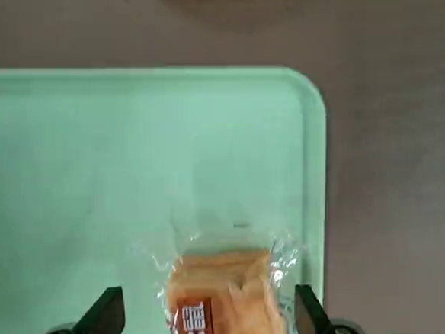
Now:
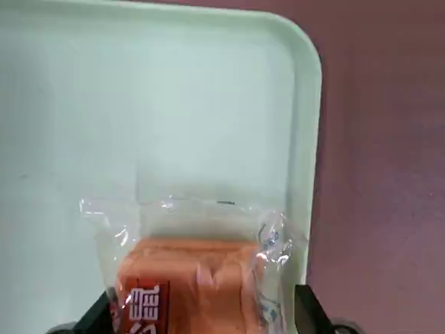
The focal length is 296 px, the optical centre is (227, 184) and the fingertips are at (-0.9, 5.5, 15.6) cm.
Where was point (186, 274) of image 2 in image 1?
[220, 290]
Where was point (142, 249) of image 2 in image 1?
[181, 271]
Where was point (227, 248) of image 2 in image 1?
[247, 260]
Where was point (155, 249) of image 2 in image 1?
[191, 268]
